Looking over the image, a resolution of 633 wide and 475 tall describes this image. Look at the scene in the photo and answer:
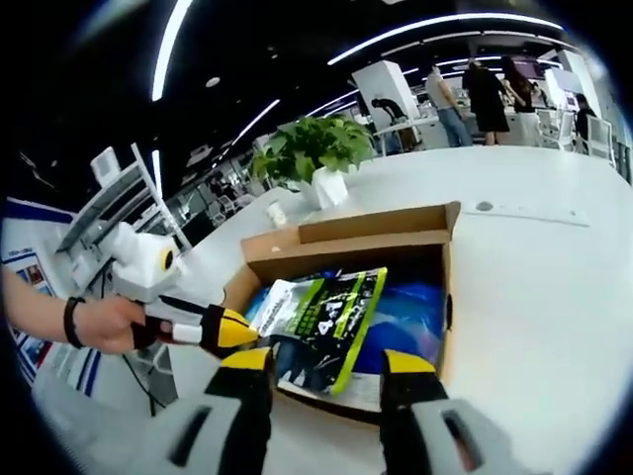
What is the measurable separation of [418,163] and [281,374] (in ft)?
2.585

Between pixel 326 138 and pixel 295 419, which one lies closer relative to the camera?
pixel 295 419

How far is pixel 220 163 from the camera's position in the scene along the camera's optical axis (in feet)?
16.795

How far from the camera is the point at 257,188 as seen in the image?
4.937 metres

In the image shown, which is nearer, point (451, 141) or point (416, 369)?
point (416, 369)

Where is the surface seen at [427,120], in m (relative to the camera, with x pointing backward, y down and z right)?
(-2.285, -1.939, 1.480)

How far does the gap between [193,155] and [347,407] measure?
660.3 centimetres

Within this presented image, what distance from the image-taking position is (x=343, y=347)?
146 millimetres

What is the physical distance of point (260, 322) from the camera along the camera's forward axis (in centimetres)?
22.5

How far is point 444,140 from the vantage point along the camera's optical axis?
7.321 ft

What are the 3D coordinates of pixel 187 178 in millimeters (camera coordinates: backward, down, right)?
(-4787, -2197, -3980)

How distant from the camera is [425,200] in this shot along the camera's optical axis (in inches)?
16.71

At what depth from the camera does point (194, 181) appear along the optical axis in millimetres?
4906

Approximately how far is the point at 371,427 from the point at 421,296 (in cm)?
12.8

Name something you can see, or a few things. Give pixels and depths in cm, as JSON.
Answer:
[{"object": "pouch", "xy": [326, 317], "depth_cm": 17.8}, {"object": "box", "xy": [345, 237], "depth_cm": 38.6}]

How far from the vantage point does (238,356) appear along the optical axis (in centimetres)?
9.3

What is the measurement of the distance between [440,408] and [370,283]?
5.61 inches

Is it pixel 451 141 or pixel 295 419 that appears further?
pixel 451 141
